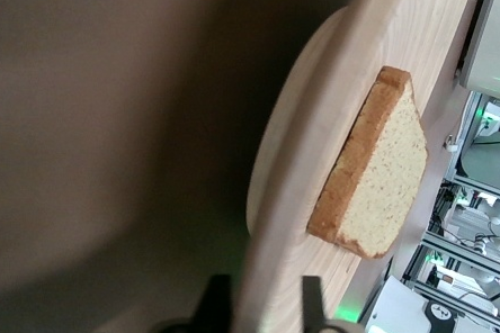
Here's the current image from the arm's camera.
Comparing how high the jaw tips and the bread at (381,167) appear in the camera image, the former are lower.
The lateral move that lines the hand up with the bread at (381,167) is 4 centimetres to the right.
